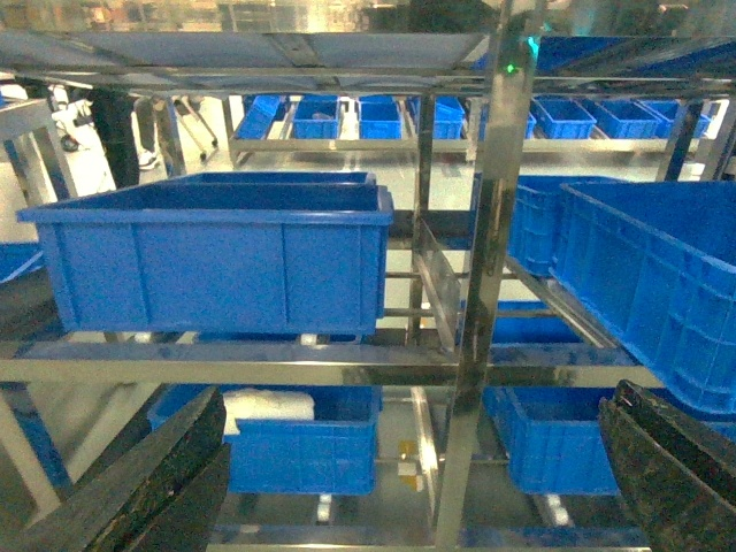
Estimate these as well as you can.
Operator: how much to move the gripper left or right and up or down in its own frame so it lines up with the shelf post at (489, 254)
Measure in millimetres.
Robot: right 110 mm, down 153 mm
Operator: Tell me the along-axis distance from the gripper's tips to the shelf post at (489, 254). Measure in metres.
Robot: 0.369 m
